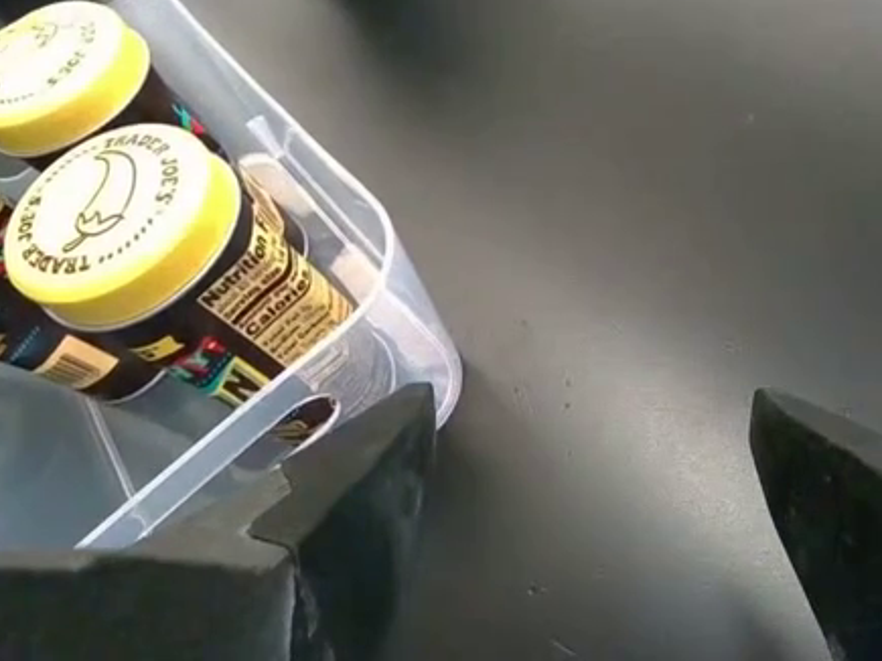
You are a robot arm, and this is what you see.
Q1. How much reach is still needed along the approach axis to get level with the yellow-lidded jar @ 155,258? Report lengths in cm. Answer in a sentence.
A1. Measured along the approach axis, the fingertips are short of the yellow-lidded jar @ 155,258 by 4 cm.

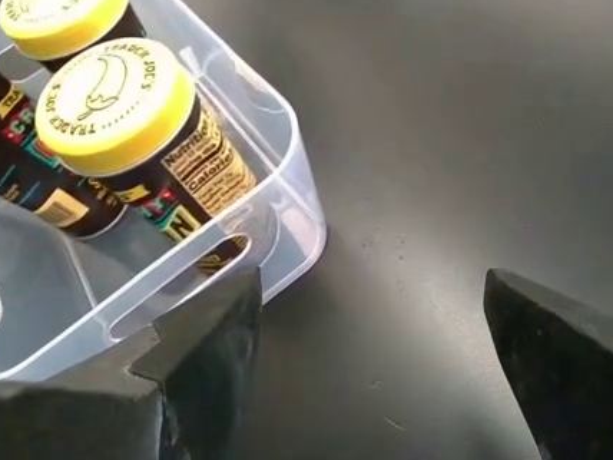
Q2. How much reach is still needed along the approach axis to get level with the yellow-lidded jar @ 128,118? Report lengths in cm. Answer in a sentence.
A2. Measured along the approach axis, the fingertips are short of the yellow-lidded jar @ 128,118 by 4 cm.

